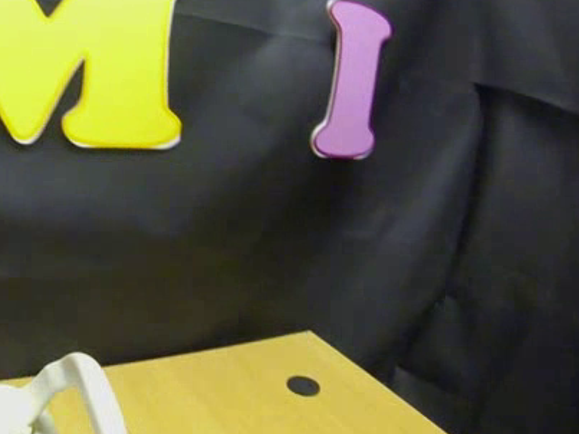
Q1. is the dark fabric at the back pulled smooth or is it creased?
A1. it's creased, with folds showing on the right side.

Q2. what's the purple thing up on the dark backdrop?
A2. a letter i

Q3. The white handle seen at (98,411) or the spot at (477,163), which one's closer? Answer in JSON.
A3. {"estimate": "white handle seen at (98,411)"}

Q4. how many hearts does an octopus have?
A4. three

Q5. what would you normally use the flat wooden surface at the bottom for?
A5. it's a tabletop, so it's for putting things on or working at.

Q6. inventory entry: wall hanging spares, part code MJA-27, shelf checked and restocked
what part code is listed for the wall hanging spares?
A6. MJA-27

